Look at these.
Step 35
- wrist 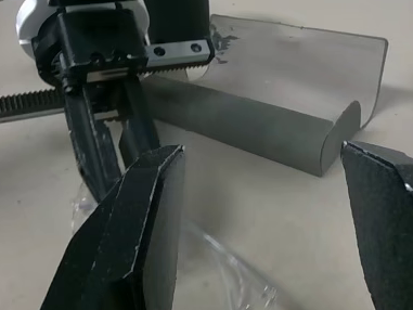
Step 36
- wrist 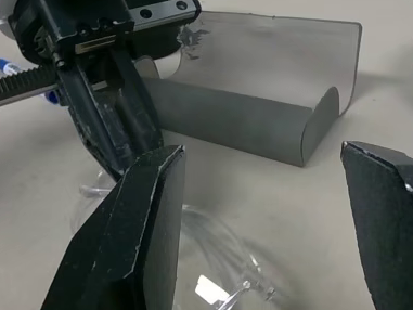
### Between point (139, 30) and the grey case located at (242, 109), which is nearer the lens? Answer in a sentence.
The nearer to the camera, of the grey case located at (242, 109) and point (139, 30), is point (139, 30).

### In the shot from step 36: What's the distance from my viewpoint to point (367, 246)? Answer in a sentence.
Point (367, 246) is at a depth of 0.091 m.

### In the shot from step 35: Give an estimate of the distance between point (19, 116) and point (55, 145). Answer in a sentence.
The segment joining point (19, 116) and point (55, 145) has a length of 0.085 m.

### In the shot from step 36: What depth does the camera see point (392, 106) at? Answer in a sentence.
The estimated depth of point (392, 106) from the camera is 0.265 m.

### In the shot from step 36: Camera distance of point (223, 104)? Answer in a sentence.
Point (223, 104) is at a depth of 0.239 m.

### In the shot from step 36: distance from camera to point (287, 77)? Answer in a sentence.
The camera sees point (287, 77) at a depth of 0.300 m.

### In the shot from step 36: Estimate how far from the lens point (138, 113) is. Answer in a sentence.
The depth of point (138, 113) is 0.185 m.

